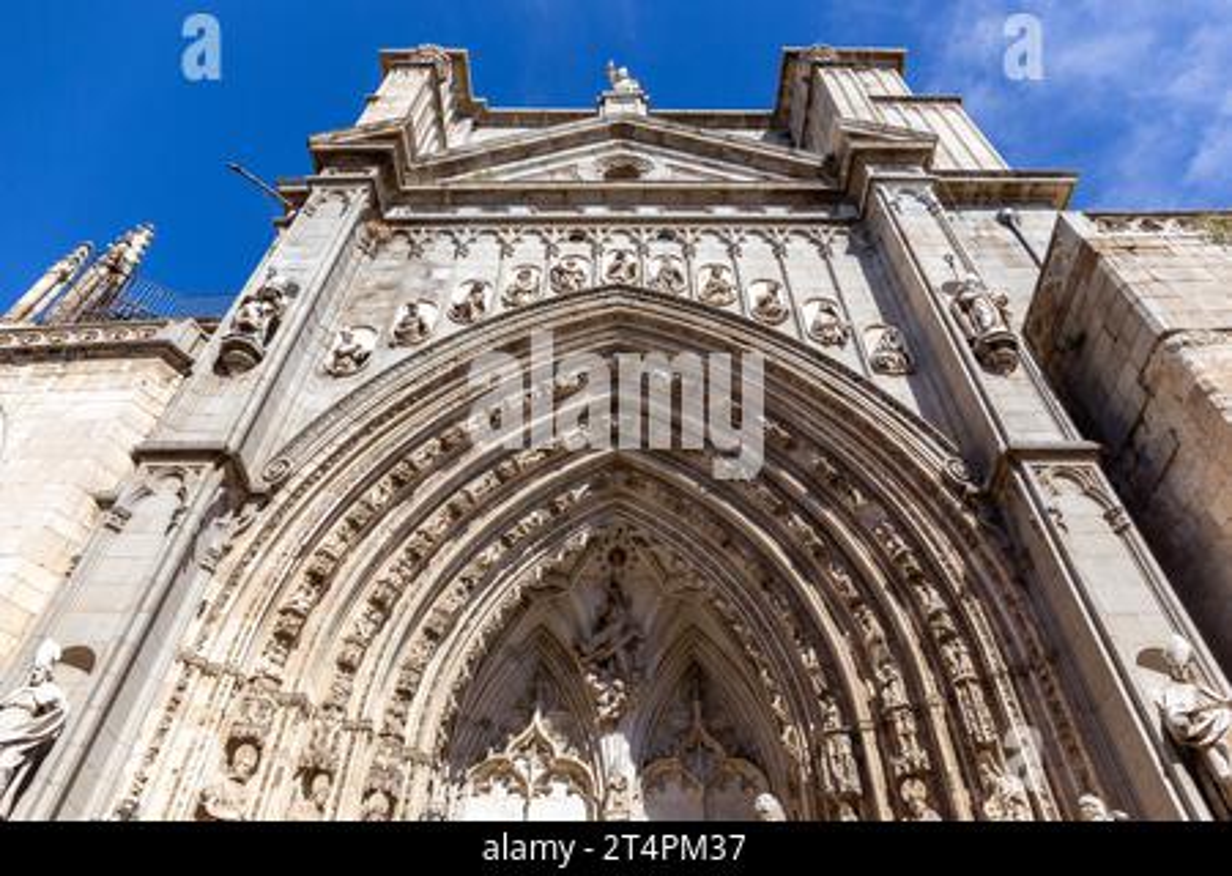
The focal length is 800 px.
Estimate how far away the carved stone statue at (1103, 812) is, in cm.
539.1
